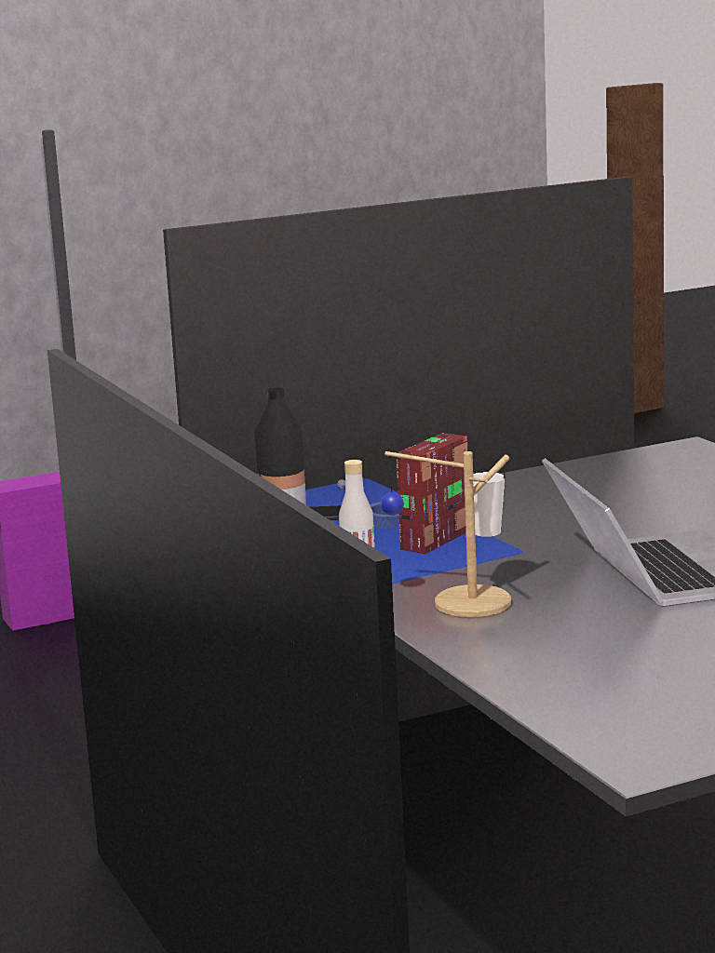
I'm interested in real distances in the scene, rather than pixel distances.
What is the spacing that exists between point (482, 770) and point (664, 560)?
917mm

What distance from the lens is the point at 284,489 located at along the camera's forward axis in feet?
10.826

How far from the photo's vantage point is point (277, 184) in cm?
668.4

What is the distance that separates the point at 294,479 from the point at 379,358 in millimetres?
681

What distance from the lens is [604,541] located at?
122.66 inches

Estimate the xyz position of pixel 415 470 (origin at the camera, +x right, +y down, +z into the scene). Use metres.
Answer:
(0.107, -0.011, 3.267)

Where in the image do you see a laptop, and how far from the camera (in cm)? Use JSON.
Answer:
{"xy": [662, 556], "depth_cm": 319.1}

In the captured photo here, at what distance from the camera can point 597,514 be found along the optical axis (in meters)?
3.010

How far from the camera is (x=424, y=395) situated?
13.056ft

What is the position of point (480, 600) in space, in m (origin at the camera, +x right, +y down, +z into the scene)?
(0.209, 0.211, 3.016)

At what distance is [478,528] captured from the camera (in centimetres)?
305.6

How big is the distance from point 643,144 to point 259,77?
1427mm

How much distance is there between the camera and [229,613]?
2.592 meters

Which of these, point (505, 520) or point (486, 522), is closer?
point (486, 522)

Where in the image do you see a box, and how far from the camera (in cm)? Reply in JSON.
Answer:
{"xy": [432, 493], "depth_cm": 329.7}

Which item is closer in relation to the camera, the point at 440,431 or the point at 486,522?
the point at 486,522

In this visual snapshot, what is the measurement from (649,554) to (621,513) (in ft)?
0.942

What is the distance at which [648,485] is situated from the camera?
365.2 centimetres

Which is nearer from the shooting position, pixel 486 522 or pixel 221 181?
pixel 486 522
